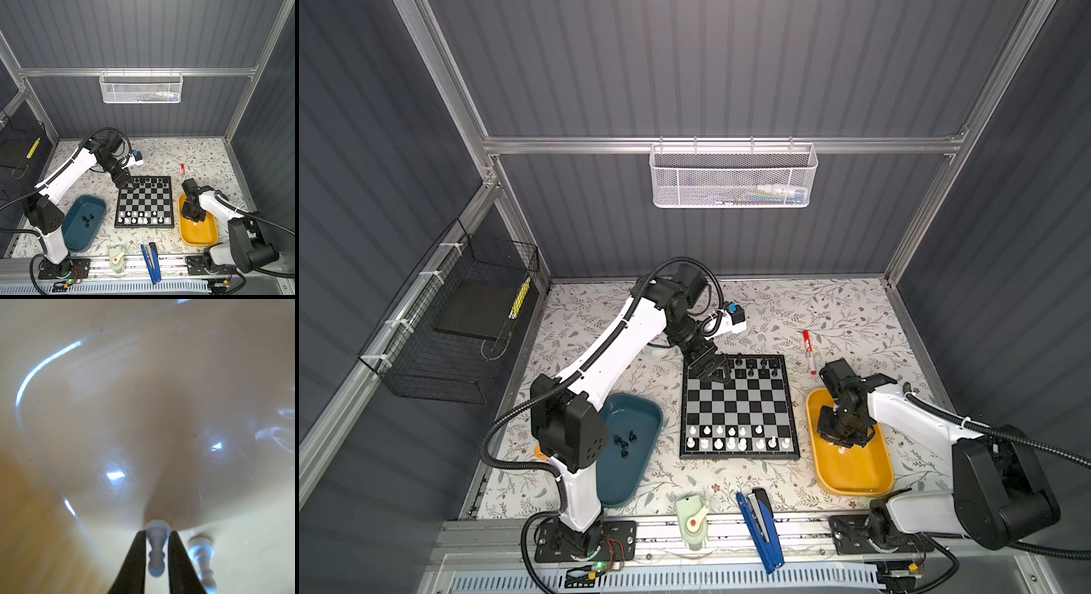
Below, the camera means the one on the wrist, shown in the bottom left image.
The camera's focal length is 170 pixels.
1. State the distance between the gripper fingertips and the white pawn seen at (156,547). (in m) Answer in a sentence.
Measured at the fingertips, my distance to the white pawn seen at (156,547) is 0.009 metres.
